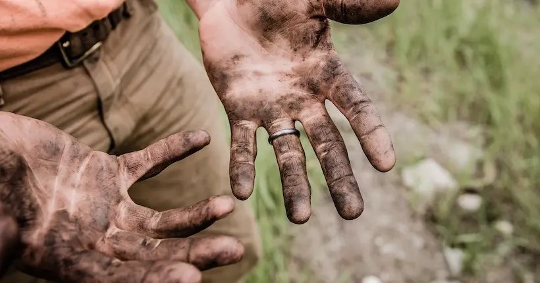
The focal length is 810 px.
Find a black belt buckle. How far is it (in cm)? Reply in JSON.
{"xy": [80, 58], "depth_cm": 72.1}
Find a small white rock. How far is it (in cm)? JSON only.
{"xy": [428, 180], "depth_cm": 116.8}
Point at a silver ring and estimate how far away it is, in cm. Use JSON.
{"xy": [283, 133], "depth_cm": 68.0}
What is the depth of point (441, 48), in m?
1.390
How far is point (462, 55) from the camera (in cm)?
141.3
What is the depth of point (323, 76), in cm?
69.0
